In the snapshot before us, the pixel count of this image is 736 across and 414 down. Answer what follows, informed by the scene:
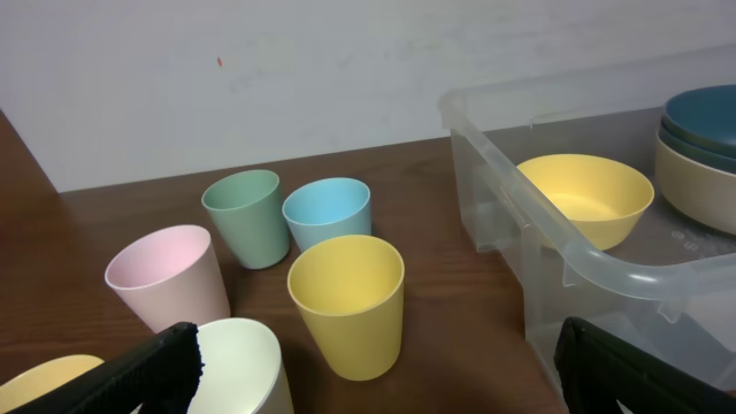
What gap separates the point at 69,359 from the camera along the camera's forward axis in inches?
8.30

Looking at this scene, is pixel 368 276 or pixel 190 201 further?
pixel 190 201

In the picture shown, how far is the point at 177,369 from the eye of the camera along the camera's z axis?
0.286 ft

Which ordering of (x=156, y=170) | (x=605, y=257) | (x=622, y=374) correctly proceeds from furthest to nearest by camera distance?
(x=156, y=170), (x=605, y=257), (x=622, y=374)

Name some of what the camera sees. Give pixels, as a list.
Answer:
- yellow cup (347, 306)

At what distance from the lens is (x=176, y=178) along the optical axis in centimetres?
61.6

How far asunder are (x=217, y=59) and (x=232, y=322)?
43.4cm

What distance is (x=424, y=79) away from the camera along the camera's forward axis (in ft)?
1.79

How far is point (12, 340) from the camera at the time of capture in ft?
1.14

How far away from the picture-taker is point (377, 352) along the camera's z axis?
249 mm

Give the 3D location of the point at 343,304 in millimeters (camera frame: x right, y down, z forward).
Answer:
(-22, 76, 294)

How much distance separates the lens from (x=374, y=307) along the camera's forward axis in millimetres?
220

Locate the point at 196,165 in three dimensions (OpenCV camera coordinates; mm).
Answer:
(-287, -71, 612)

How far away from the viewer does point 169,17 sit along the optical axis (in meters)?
0.50

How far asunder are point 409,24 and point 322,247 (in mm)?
372

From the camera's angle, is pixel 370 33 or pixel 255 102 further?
pixel 255 102

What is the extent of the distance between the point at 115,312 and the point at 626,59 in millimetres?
712

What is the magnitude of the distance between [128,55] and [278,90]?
21.2cm
